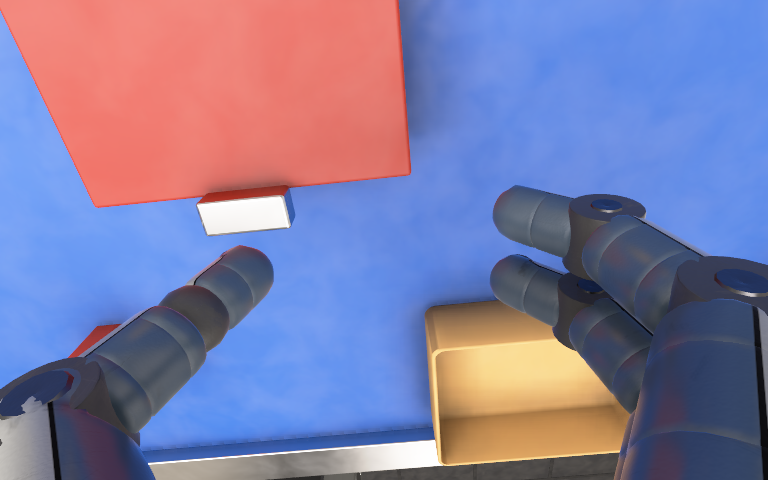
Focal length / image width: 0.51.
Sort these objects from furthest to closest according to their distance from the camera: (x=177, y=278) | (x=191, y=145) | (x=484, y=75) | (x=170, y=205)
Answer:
(x=177, y=278) > (x=170, y=205) > (x=484, y=75) > (x=191, y=145)

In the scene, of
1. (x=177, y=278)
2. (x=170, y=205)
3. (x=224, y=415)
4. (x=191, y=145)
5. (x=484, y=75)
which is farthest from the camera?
(x=224, y=415)

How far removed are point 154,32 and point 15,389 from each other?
14.8cm

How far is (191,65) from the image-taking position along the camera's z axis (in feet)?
0.564

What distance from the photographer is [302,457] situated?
0.381 m

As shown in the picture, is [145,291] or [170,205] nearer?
[170,205]

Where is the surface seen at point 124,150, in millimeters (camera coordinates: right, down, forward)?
(-121, -42, 189)

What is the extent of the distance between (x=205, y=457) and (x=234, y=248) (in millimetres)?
353

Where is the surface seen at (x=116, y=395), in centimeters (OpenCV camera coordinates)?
(-5.2, 3.0, 7.8)

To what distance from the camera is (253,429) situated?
0.383 metres

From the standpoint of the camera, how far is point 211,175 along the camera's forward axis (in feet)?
0.640

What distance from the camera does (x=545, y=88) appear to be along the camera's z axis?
24.3 centimetres

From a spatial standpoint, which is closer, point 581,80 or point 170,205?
point 581,80

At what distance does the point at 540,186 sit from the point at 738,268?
0.213 metres

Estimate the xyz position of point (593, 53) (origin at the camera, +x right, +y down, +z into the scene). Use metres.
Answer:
(0.121, -0.108, 0.234)

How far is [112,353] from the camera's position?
0.082 metres

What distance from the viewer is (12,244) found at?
0.286m

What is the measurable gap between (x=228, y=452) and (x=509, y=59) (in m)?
0.406

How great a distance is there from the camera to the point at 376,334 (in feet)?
1.085

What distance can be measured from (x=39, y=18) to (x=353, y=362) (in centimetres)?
28.9

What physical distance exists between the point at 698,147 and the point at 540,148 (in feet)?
0.337

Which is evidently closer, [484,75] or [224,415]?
[484,75]

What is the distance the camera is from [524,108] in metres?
0.248
